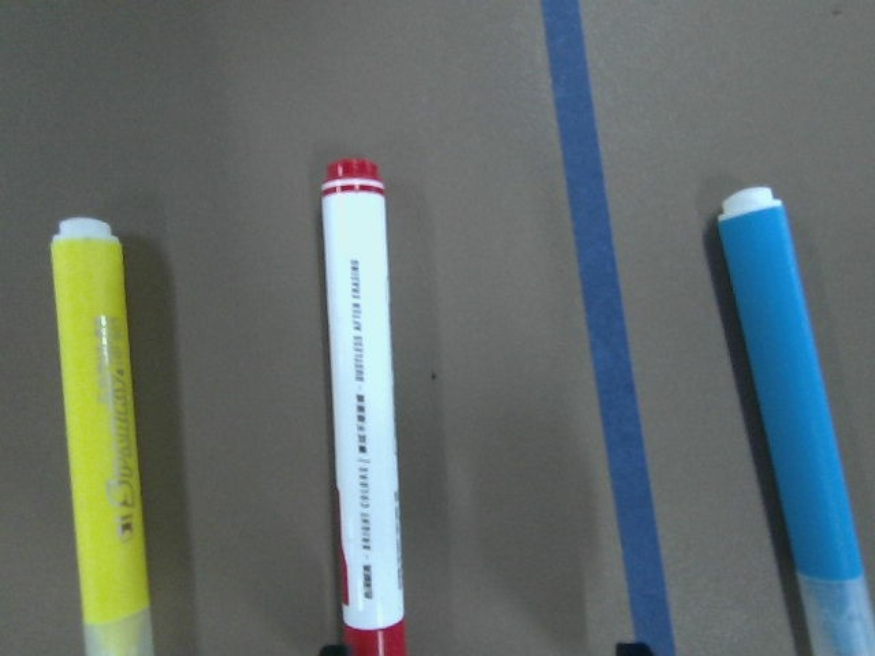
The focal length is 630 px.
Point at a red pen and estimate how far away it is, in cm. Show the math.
Location: (364, 438)
Endpoints: (332, 409), (394, 406)
Apparent size = √((394 − 332)² + (409 − 406)²) = 62 px
Real size ≈ 1.5 cm
Distance = focal length × real size / apparent size = 630 × 1.5 / 62 = 15.2 cm
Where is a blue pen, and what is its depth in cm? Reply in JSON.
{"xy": [795, 424], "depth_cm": 15.5}
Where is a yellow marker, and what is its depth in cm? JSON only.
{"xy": [107, 451], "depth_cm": 15.2}
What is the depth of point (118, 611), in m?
0.152
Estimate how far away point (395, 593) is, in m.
0.154
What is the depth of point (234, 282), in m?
0.167
